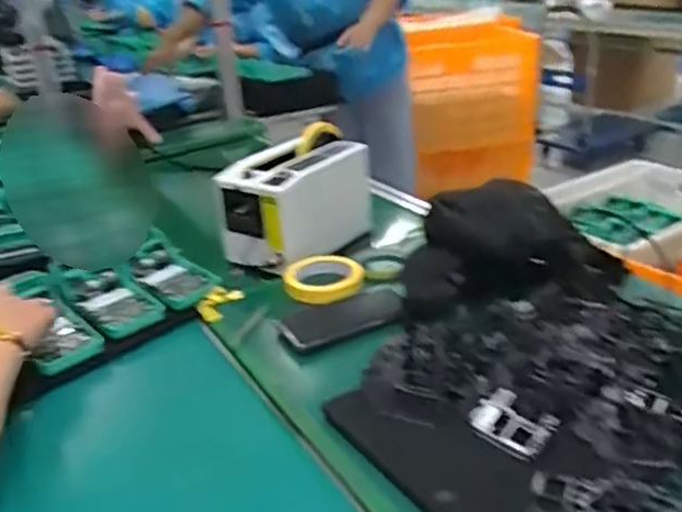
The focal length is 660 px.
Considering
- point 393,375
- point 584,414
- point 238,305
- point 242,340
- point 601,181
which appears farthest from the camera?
point 601,181

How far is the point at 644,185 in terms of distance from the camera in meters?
2.455

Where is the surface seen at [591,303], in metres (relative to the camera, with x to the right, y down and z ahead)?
(0.277, 0.053, 0.724)

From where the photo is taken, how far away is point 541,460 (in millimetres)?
549

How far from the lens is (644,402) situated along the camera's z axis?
621 mm

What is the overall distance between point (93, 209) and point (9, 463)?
0.572 meters

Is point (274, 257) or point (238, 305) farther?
point (274, 257)

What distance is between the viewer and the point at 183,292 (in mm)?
931

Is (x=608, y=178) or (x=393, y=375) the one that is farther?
(x=608, y=178)

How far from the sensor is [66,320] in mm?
844

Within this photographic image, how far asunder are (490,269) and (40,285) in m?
0.585

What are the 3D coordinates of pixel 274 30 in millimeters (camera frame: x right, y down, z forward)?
(-263, -889, 2619)

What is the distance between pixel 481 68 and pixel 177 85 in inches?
50.49

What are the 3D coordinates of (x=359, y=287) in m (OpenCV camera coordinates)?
(0.025, 0.042, 0.896)

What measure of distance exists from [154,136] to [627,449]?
1.313m

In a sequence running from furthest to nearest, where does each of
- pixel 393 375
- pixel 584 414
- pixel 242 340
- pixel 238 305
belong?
pixel 238 305 > pixel 242 340 > pixel 393 375 > pixel 584 414

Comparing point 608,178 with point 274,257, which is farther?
point 608,178

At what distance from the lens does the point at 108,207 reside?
43.93 inches

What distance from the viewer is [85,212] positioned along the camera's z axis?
3.724 feet

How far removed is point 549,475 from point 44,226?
915mm

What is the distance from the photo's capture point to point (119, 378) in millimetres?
772

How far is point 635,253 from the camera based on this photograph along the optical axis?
1758mm

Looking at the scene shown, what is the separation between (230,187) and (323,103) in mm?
1233
